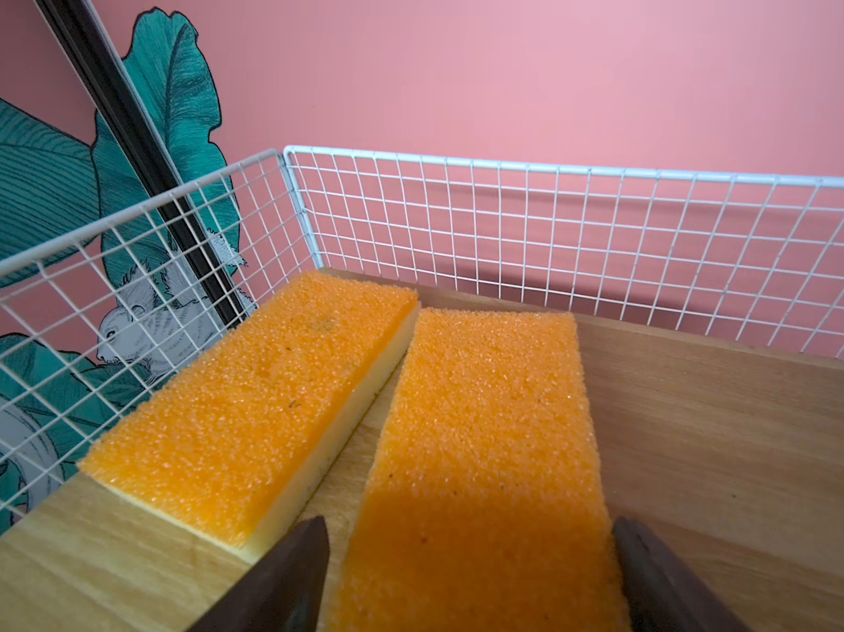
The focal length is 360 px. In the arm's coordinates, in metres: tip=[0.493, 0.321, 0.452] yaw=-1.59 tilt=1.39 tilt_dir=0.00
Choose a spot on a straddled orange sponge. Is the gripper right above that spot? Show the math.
Straddled orange sponge: at (482, 558)
Where the gripper would land: (461, 541)
Gap right in the picture: about 0.005 m
Gap up in the picture: about -0.006 m
Picture right, in the arm's axes = (cos(yaw), sin(yaw)) = (cos(-1.59), sin(-1.59)) = (-0.019, -1.000)
Picture up, in the arm's axes = (-sin(yaw), cos(yaw)) = (1.000, -0.019)
Move = gap right * picture right + gap up * picture up = 0.005 * (-0.019, -1.000) + (-0.006) * (1.000, -0.019) = (-0.006, -0.005) m
Target = tip + move = (0.493, 0.321) + (-0.006, -0.005) = (0.487, 0.316) m
Distance to move = sqrt((-0.006)^2 + (-0.005)^2) = 0.008 m
Lined up (within 0.02 m)? 0.008 < 0.02, so yes
